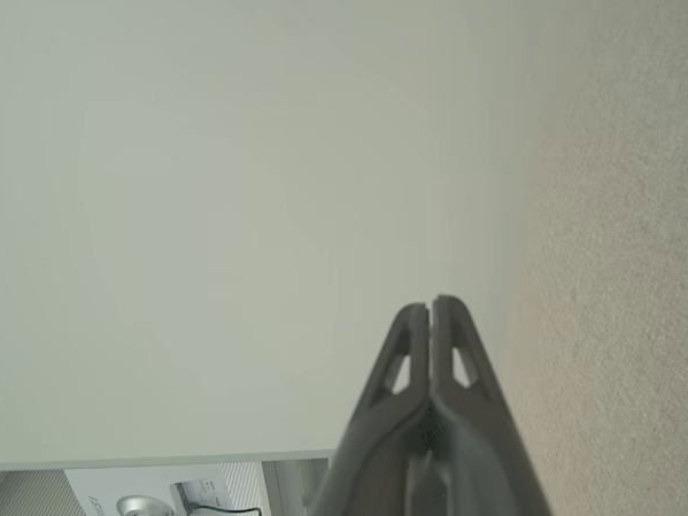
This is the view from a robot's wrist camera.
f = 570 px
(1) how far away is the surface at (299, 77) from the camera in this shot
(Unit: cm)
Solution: 72.1 centimeters
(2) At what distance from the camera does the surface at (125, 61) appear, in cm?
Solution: 72.4 centimeters
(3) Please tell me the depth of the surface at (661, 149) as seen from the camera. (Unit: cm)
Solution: 21.6 centimeters
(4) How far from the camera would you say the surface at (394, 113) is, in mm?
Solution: 735 millimeters
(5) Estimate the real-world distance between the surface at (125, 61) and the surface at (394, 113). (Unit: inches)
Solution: 13.3 inches
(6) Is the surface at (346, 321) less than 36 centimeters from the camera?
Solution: no
